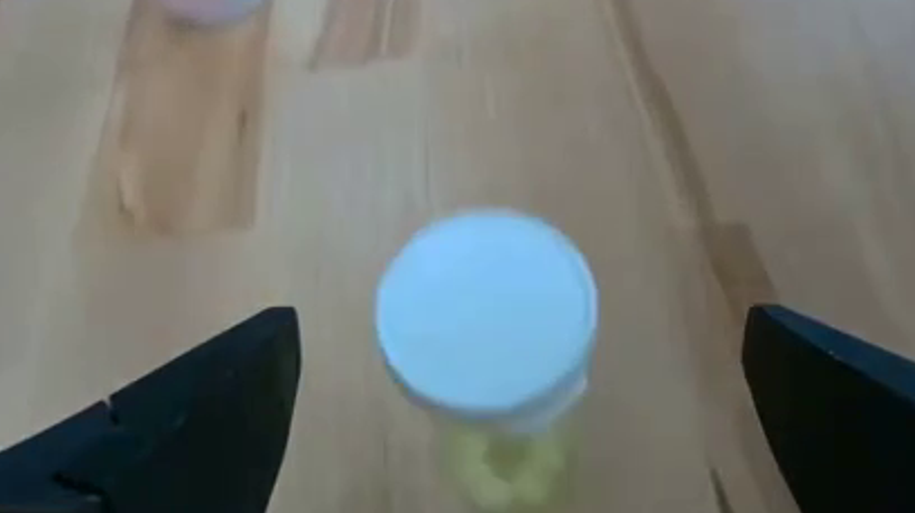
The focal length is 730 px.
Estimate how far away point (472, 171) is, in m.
0.173
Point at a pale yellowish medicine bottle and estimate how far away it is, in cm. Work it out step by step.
Location: (487, 303)
Endpoints: (380, 339), (585, 376)
Span in the image = √((585 − 380)² + (376 − 339)²) = 208 px
Physical span ≈ 2.5 cm
Depth = focal length × physical span / span in the image = 730 × 2.5 / 208 = 8.8 cm
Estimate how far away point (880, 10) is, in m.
0.194
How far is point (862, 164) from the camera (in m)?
0.166
